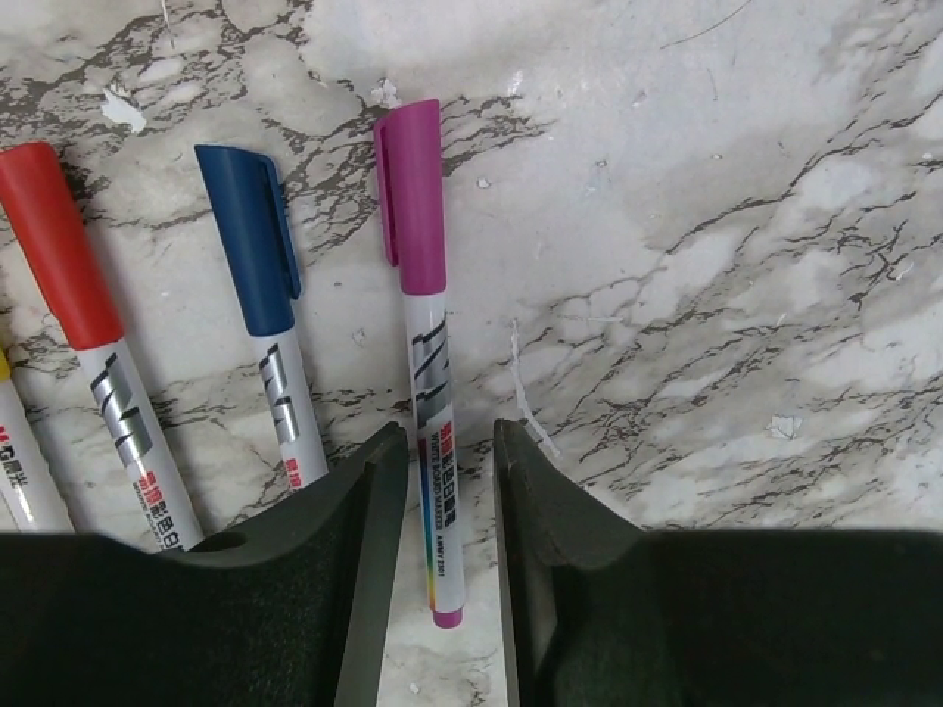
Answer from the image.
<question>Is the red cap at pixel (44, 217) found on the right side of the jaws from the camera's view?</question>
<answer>No</answer>
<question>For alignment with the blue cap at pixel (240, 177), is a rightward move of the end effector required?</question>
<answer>No</answer>
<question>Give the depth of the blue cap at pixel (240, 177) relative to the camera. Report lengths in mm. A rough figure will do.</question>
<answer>119 millimeters</answer>
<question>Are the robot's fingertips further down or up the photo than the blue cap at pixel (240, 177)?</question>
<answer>Down</answer>
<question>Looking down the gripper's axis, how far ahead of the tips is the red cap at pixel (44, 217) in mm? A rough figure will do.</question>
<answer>16 millimeters</answer>
